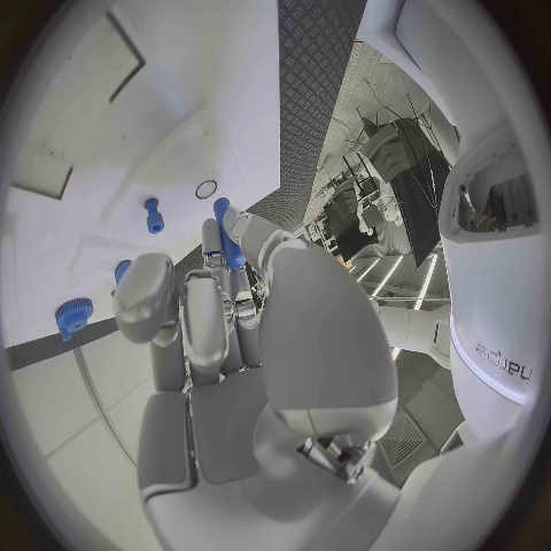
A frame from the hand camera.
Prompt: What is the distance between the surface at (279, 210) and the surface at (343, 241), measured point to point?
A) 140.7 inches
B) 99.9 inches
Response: B

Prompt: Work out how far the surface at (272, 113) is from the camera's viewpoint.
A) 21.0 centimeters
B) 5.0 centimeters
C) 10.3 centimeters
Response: C

